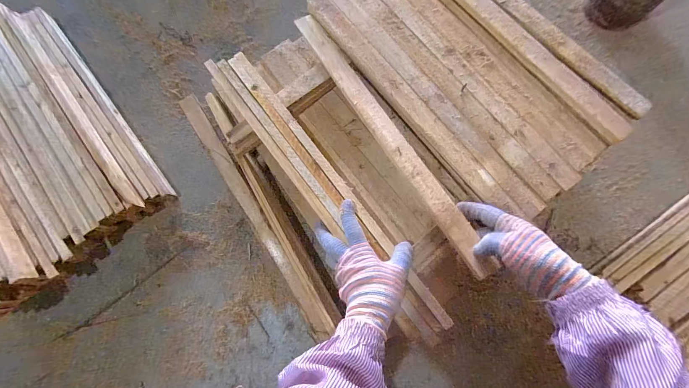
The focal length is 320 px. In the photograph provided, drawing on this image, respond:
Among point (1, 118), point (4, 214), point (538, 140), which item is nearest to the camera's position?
point (538, 140)

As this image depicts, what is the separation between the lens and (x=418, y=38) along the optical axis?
0.516 m

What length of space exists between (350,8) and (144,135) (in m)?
0.453

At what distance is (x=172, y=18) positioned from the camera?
0.729 metres

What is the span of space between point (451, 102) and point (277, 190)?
31.1 centimetres

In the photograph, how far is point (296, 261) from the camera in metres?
0.476

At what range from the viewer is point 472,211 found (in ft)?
1.394

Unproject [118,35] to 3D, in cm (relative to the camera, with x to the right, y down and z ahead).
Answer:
(-51.0, -35.9, 71.7)

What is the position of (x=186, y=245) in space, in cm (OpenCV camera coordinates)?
(-27.6, 9.0, 55.5)

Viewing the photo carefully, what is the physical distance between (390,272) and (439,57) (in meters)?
0.351

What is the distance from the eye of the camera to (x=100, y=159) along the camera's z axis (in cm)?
54.6

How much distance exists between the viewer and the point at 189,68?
66.5cm

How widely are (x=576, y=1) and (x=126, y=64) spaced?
0.961 metres

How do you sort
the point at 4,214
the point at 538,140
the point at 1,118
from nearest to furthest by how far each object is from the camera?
the point at 538,140, the point at 4,214, the point at 1,118

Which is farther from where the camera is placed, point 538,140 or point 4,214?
point 4,214

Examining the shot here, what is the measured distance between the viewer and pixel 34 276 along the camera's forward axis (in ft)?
1.603

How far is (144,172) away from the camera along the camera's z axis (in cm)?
57.3

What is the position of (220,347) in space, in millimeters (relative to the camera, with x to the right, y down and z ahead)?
(-200, 247, 511)

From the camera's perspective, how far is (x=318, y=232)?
1.422ft

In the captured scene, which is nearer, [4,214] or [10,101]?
[4,214]

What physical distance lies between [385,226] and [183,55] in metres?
0.573

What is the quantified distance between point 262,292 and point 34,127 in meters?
0.517

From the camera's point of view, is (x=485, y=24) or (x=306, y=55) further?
(x=306, y=55)
